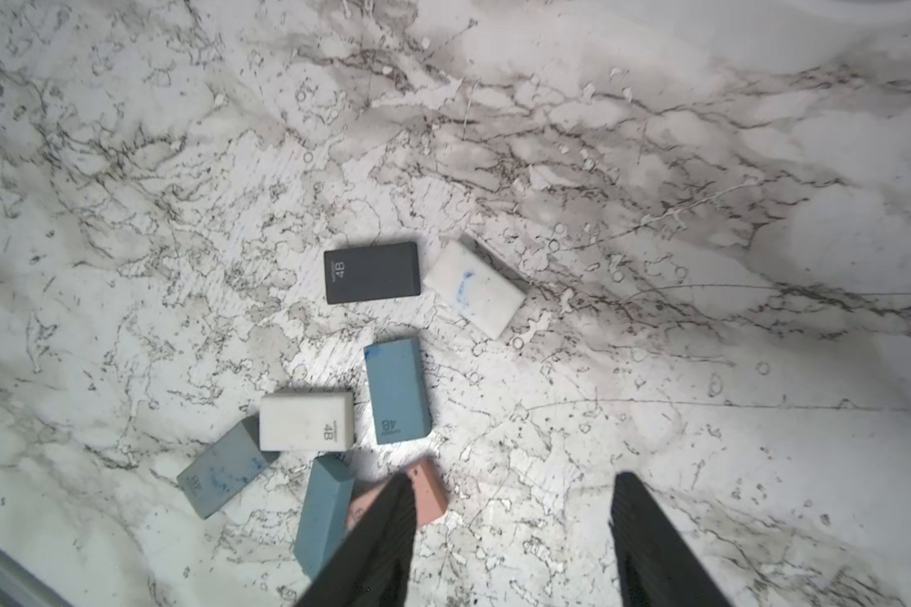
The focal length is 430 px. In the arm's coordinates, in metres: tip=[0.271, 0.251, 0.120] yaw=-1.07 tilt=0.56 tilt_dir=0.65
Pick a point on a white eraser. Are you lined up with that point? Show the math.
White eraser: at (462, 279)
Where the gripper would land: (541, 396)
Gap right in the picture: about -0.037 m
Gap up in the picture: about 0.052 m
Picture right, in the arm's axes = (cos(yaw), sin(yaw)) = (cos(-1.07), sin(-1.07)) = (0.480, -0.877)
Picture up, in the arm's axes = (-sin(yaw), cos(yaw)) = (0.877, 0.480)
Move = gap right * picture right + gap up * picture up = -0.037 * (0.480, -0.877) + 0.052 * (0.877, 0.480) = (0.028, 0.057) m
New position = tip + move = (0.271, 0.251) + (0.028, 0.057) = (0.299, 0.308) m
Distance to move = sqrt(0.028^2 + 0.057^2) = 0.064 m
Lined up (within 0.02 m)? 0.064 >= 0.02, so no
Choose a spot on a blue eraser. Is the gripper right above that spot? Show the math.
Blue eraser: at (394, 361)
Where the gripper would land: (541, 396)
Gap right in the picture: about -0.070 m
Gap up in the picture: about 0.016 m
Picture right, in the arm's axes = (cos(yaw), sin(yaw)) = (cos(-1.07), sin(-1.07)) = (0.480, -0.877)
Picture up, in the arm's axes = (-sin(yaw), cos(yaw)) = (0.877, 0.480)
Move = gap right * picture right + gap up * picture up = -0.070 * (0.480, -0.877) + 0.016 * (0.877, 0.480) = (-0.020, 0.069) m
New position = tip + move = (0.271, 0.251) + (-0.020, 0.069) = (0.251, 0.320) m
Distance to move = sqrt((-0.020)^2 + 0.069^2) = 0.072 m
Lined up (within 0.02 m)? 0.072 >= 0.02, so no
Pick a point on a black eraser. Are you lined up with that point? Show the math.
Black eraser: at (369, 274)
Where the gripper would land: (541, 396)
Gap right in the picture: about -0.083 m
Gap up in the picture: about 0.055 m
Picture right, in the arm's axes = (cos(yaw), sin(yaw)) = (cos(-1.07), sin(-1.07)) = (0.480, -0.877)
Picture up, in the arm's axes = (-sin(yaw), cos(yaw)) = (0.877, 0.480)
Move = gap right * picture right + gap up * picture up = -0.083 * (0.480, -0.877) + 0.055 * (0.877, 0.480) = (0.008, 0.099) m
New position = tip + move = (0.271, 0.251) + (0.008, 0.099) = (0.279, 0.350) m
Distance to move = sqrt(0.008^2 + 0.099^2) = 0.099 m
Lined up (within 0.02 m)? 0.099 >= 0.02, so no
